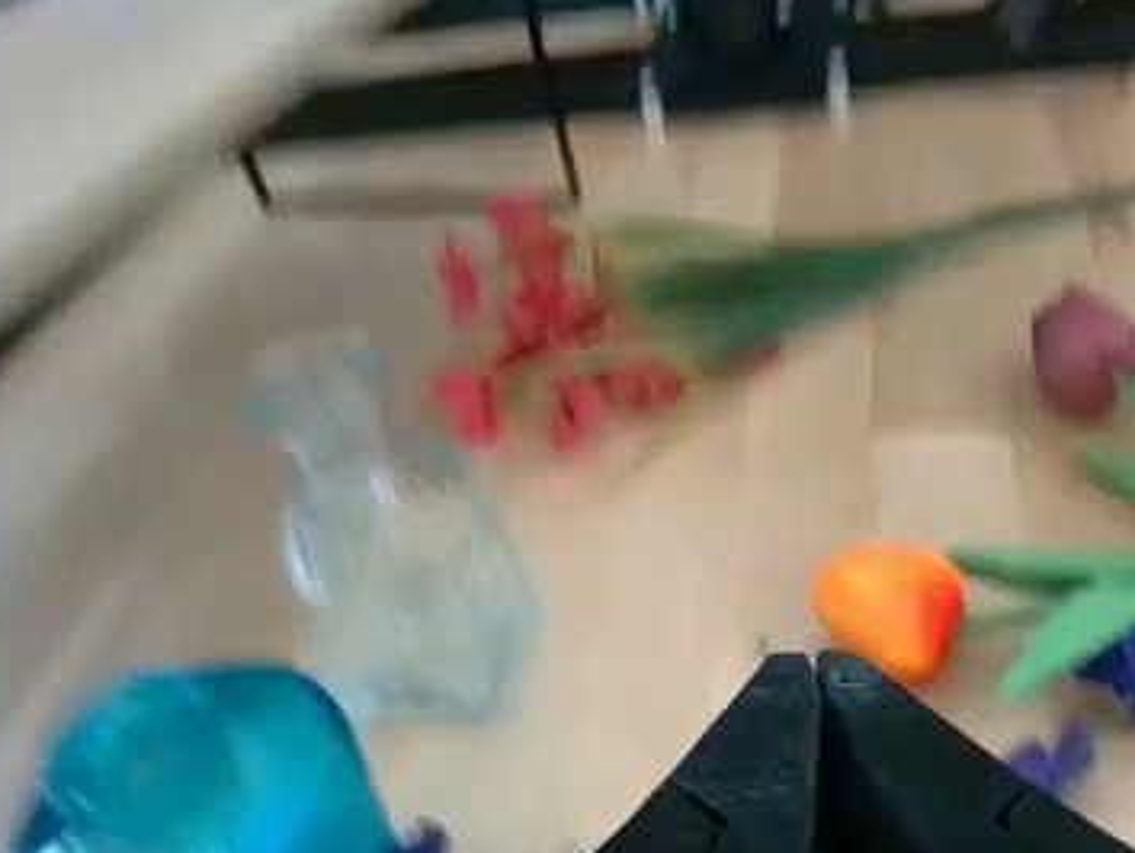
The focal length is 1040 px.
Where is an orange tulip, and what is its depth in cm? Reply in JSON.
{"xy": [886, 591], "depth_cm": 28.3}
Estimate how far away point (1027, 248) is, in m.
0.454
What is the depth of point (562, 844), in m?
0.278
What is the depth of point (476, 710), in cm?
31.2
